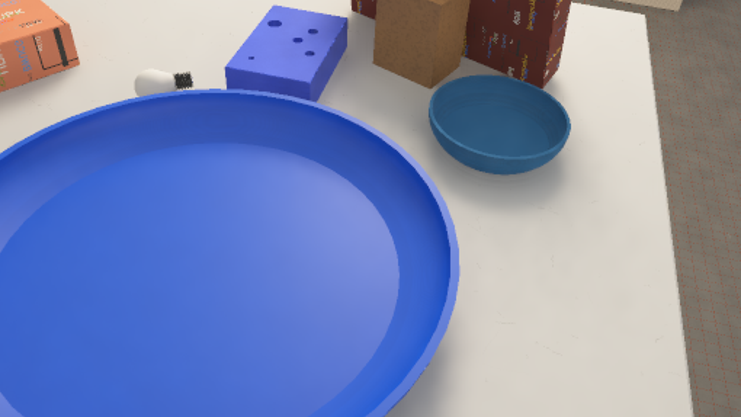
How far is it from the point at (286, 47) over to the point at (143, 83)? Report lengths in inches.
4
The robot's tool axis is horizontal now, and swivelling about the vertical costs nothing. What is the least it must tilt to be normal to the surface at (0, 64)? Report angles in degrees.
0
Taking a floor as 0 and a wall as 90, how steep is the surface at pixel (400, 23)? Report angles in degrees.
90
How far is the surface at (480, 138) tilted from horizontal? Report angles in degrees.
0
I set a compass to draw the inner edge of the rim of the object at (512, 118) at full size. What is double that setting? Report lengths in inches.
3
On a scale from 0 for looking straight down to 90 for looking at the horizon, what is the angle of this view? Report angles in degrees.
46
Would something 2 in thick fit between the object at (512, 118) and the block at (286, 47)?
Yes.
